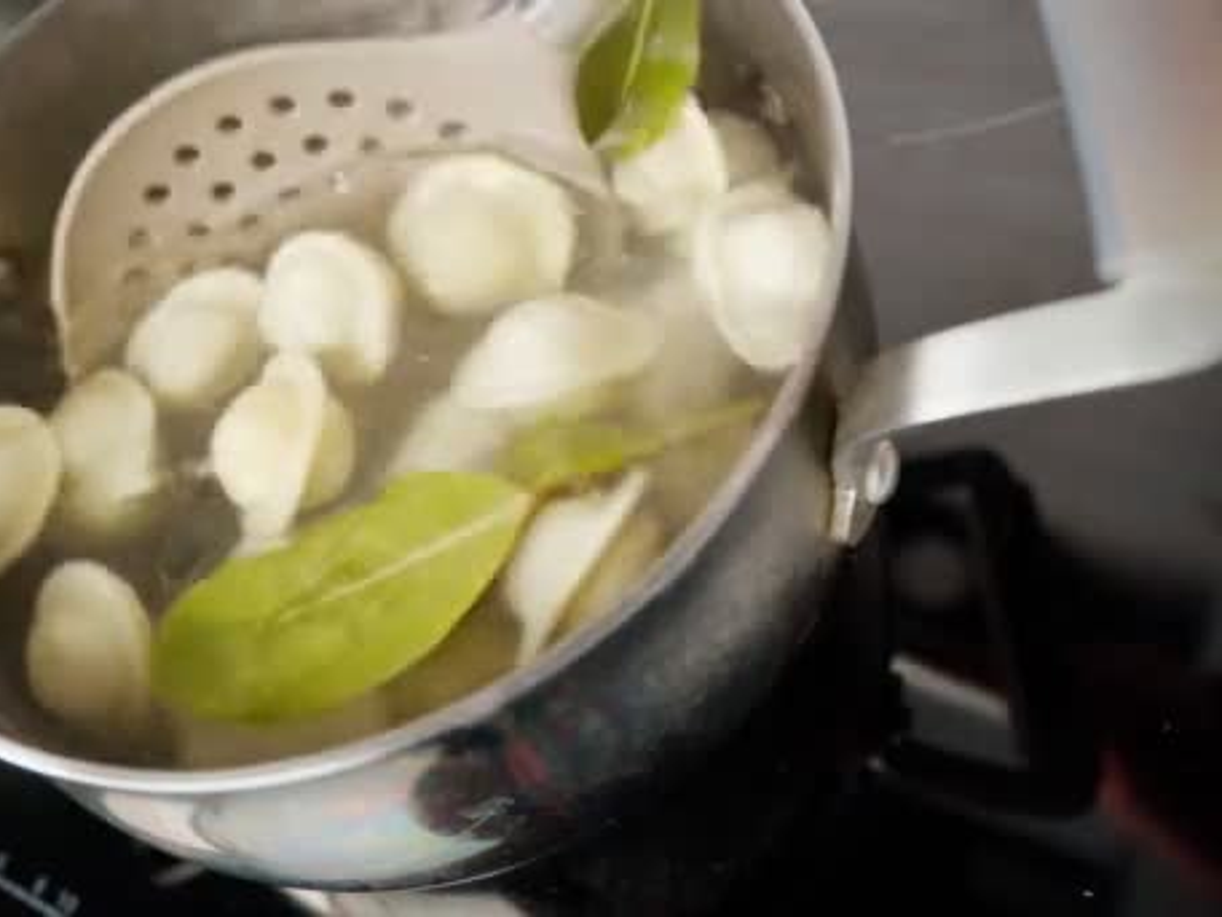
**Question:** From where this photo was taken, how far away is the surface at (124, 693)? A rough figure will do.
**Answer:** About 0.48 m.

**Question:** What's the z-distance of the green bay leaf at (338, 601) from the camera? A rough figure will do.
**Answer:** About 0.45 m.

**Question:** What's the as-the-crow-flies distance from the green bay leaf at (338, 601) to the white dumpling at (556, 355)? A rough figure will do.
**Answer:** About 0.07 m.

**Question:** what depth is the white dumpling at (556, 355) at
A rough figure will do.
**Answer:** About 0.49 m.

**Question:** At what distance from the camera does the surface at (1030, 644) appear? A rough figure will do.
**Answer:** About 0.48 m.

**Question:** The surface at (799, 250) and the surface at (330, 618): distance? A rough figure will do.
**Answer:** About 0.11 m.

**Question:** What's the camera's distance to the surface at (799, 250)? A rough figure will do.
**Answer:** About 0.47 m.

